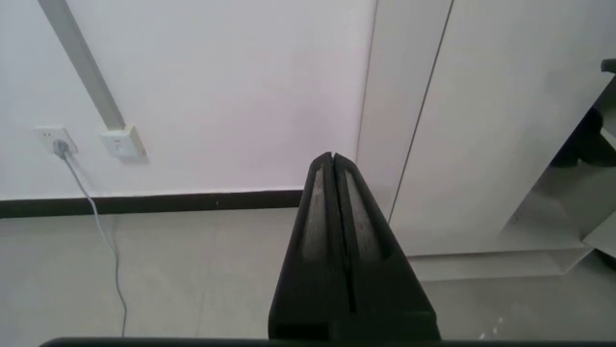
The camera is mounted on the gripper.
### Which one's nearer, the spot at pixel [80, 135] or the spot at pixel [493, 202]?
The spot at pixel [493, 202].

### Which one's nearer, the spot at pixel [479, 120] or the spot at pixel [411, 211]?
The spot at pixel [479, 120].

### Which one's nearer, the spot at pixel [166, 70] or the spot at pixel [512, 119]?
The spot at pixel [512, 119].

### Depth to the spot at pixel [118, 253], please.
Approximately 71.5 cm.

